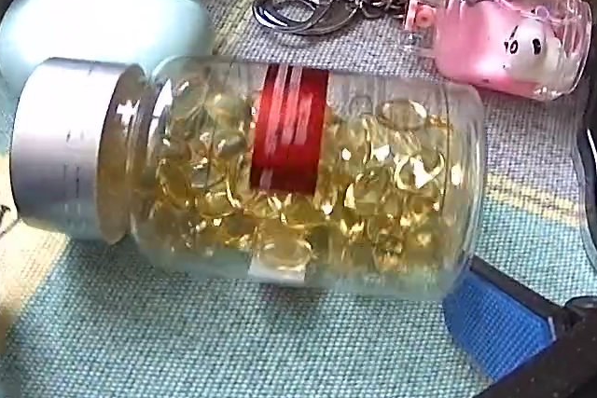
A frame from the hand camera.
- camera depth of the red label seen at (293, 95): 5.3in
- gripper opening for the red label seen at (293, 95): 0.5in
